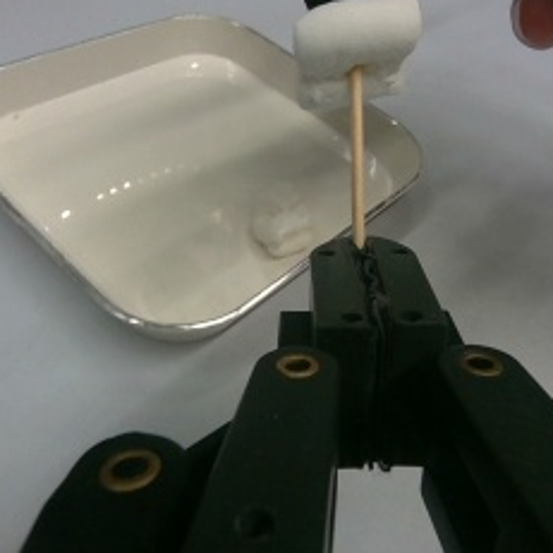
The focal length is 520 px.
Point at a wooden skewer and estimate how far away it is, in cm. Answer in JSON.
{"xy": [355, 70], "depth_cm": 12.0}
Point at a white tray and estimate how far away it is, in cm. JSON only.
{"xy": [130, 137], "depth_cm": 21.9}
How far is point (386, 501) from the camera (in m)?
0.145
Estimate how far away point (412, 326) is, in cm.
7.7
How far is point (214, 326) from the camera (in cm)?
15.1
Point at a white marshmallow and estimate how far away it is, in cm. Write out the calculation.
Position in the image: (353, 32)
Opposite edges: (298, 60), (414, 41)
Size in pixels = √((414 - 298)² + (60 - 41)²) = 118 px
Actual size ≈ 2.5 cm
Depth = focal length × actual size / size in pixels = 520 × 2.5 / 118 = 11.0 cm
